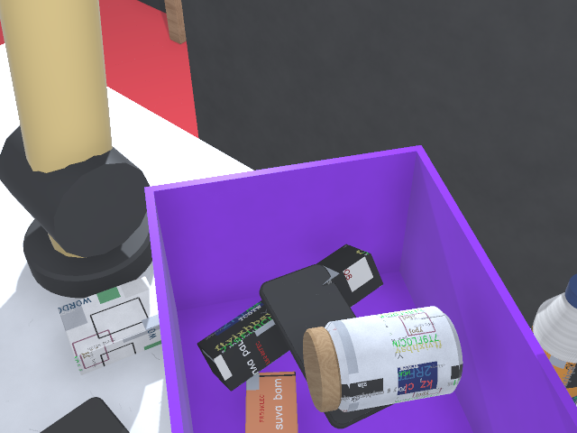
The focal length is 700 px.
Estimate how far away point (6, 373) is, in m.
0.679
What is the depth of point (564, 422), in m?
0.457
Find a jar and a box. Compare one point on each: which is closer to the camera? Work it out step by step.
Jar: at (381, 359), depth ≈ 52.2 cm
Box: at (112, 325), depth ≈ 68.3 cm
Depths: 52.2 < 68.3
Closer to the camera: jar
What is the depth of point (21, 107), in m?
0.636
